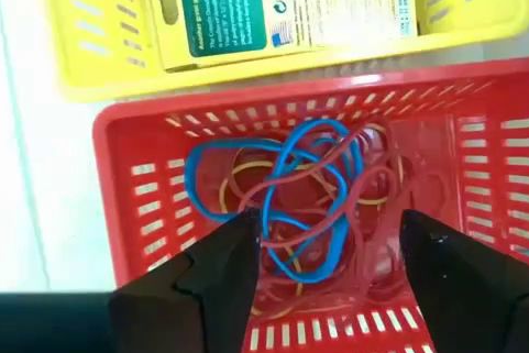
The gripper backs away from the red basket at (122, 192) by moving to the right.
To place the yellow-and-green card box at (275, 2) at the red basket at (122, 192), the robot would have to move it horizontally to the left in the image.
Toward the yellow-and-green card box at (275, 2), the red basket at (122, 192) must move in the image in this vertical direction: up.
